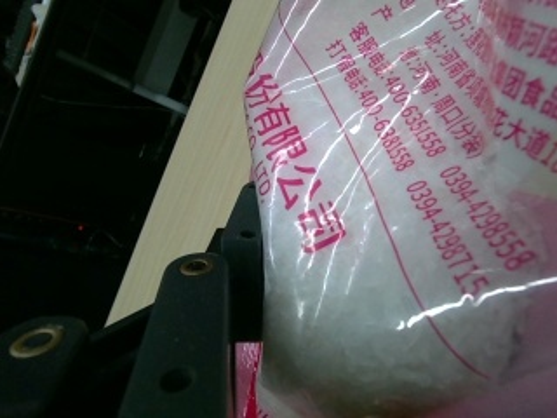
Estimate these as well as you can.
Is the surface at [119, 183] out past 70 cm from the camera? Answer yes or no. yes
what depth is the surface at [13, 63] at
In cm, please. 122.5 cm
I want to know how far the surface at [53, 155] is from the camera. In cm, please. 148.0 cm
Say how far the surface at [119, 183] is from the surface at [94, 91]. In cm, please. 37.3 cm
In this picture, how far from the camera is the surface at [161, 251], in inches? 17.2 in
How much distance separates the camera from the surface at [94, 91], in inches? 57.6 in
